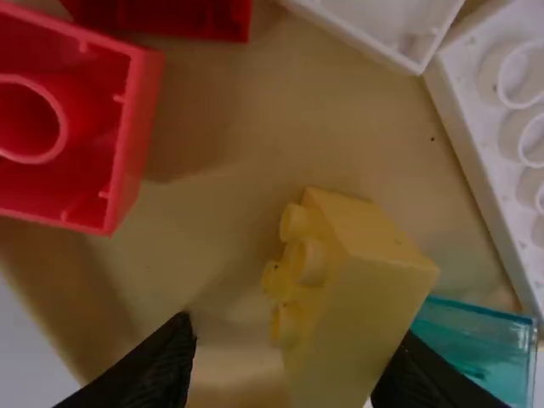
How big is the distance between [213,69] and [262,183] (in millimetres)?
28

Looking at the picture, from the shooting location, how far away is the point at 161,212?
80mm

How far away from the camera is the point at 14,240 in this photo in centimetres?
7.0

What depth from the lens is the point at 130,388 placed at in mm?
57

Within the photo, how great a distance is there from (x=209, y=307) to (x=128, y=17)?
0.071 meters

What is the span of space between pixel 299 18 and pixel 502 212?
65mm

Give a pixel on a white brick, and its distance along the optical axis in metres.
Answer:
(501, 144), 0.072 metres

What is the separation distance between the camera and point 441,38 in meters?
0.062

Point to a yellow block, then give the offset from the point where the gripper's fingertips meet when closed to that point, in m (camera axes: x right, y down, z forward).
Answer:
(357,281), offset (0.014, -0.021, -0.035)

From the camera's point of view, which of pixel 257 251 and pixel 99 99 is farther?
pixel 257 251

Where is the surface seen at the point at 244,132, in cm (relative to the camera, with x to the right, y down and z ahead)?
(-0.8, -1.7, 7.6)

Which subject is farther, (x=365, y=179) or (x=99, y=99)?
(x=365, y=179)

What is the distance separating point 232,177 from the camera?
0.079m

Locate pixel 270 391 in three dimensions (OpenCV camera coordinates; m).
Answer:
(-0.003, 0.061, 0.109)

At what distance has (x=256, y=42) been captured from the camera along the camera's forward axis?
69mm

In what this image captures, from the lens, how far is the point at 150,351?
69mm

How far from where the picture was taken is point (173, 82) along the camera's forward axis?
0.070 meters

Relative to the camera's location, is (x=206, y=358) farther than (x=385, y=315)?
Yes

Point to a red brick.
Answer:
(128, 127)

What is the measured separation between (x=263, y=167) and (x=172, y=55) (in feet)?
0.100
